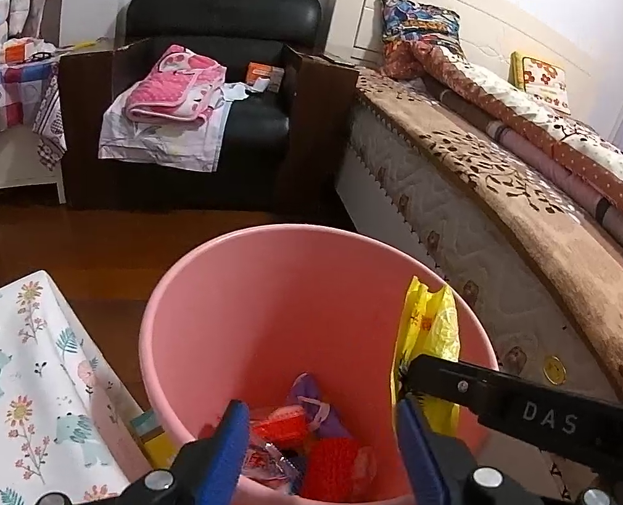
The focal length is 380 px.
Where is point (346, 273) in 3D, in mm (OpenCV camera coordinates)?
(30, 18, 324)

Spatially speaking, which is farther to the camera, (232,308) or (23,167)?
(23,167)

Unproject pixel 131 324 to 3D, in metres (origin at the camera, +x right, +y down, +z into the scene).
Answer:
(-0.440, 0.161, 0.839)

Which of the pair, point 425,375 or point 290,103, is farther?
point 290,103

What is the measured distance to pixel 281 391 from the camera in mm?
395

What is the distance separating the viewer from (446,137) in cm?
81.2

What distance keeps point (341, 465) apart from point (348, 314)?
0.14 meters

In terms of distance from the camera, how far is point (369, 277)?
1.046ft

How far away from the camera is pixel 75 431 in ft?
0.53

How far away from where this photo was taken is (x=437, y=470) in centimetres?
7.4

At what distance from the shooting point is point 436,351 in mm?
184

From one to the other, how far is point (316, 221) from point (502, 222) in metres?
0.81

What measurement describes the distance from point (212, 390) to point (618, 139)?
10.760 ft

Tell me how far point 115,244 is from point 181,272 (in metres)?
0.97

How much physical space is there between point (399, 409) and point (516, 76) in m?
2.10

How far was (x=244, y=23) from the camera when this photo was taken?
133.3cm

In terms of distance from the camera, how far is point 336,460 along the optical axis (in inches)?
12.53

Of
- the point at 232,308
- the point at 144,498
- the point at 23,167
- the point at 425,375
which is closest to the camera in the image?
the point at 144,498

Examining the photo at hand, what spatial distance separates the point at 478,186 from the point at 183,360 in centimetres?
56.9

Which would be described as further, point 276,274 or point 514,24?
point 514,24

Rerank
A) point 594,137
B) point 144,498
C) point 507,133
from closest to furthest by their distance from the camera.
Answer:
point 144,498, point 594,137, point 507,133

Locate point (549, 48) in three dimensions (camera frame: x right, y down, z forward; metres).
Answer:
(1.325, -1.250, 1.645)

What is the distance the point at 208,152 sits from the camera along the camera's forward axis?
3.506 feet
